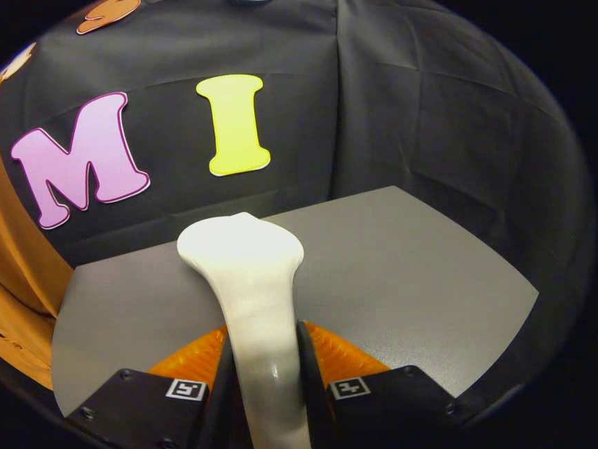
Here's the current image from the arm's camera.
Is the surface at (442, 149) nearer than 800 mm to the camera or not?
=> Yes.
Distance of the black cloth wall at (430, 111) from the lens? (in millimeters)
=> Roughly 487 mm.
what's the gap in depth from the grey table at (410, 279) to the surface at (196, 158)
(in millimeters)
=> Roughly 325 mm.
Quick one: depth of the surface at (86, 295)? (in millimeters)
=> Roughly 149 mm.
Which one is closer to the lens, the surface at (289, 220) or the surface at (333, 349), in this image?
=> The surface at (333, 349).
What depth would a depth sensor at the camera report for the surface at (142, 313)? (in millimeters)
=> Roughly 151 mm.
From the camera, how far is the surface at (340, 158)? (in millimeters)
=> Roughly 767 mm.
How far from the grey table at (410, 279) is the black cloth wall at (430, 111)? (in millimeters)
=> Roughly 584 mm.
